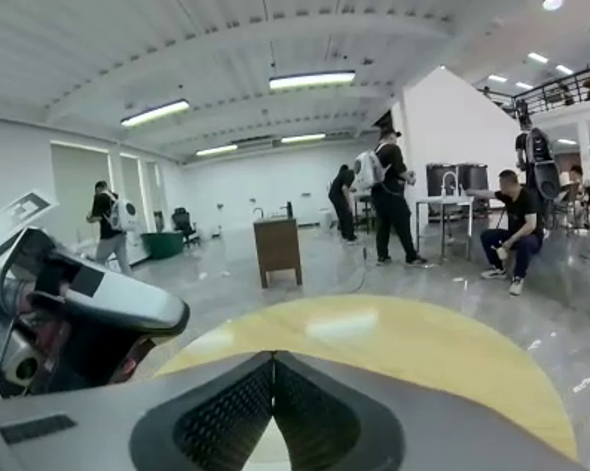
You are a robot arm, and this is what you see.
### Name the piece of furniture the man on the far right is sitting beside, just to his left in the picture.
a white table

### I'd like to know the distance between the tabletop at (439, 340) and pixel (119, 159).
5.69 meters.

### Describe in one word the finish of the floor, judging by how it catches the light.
glossy

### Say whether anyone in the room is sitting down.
Yes, someone is seated.

